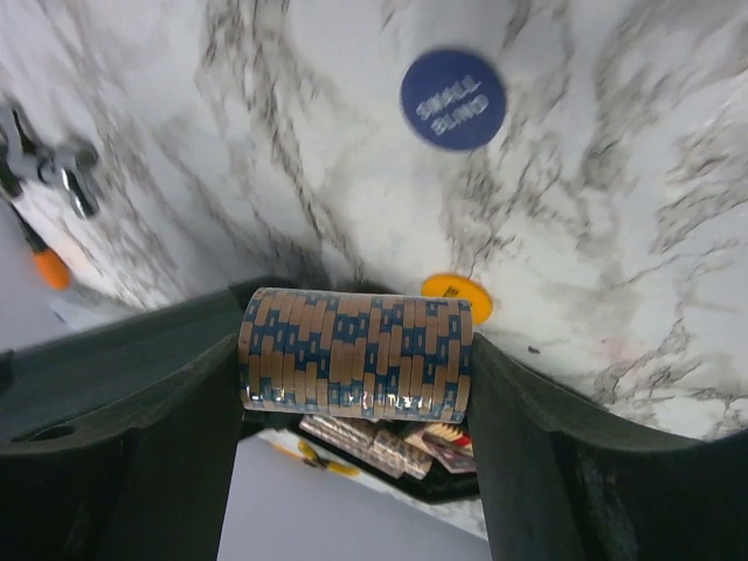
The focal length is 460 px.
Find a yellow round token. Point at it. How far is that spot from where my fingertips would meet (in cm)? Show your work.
Where the fingertips would meet: at (359, 343), depth ≈ 14.9 cm
Yellow round token: at (442, 285), depth ≈ 30.3 cm
Forward = object depth − fingertip depth = 30.3 − 14.9 = 15.4 cm
Right of the fingertips ≈ 4.9 cm
Down from the fingertips ≈ -1.8 cm
Straight-line distance = √(forward² + right² + down²) = √(15.4² + 4.9² + (-1.8)²) = 16.3 cm
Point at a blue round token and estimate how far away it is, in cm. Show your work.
Pixel: (452, 96)
Opposite edges: (401, 99), (505, 99)
Span in pixels = 505 − 401 = 104 px
Physical span ≈ 4.7 cm
Depth = focal length × physical span ÷ span in pixels = 460 × 4.7 ÷ 104 = 20.8 cm
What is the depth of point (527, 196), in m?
0.23
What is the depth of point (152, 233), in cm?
42.2
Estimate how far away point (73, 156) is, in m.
0.34
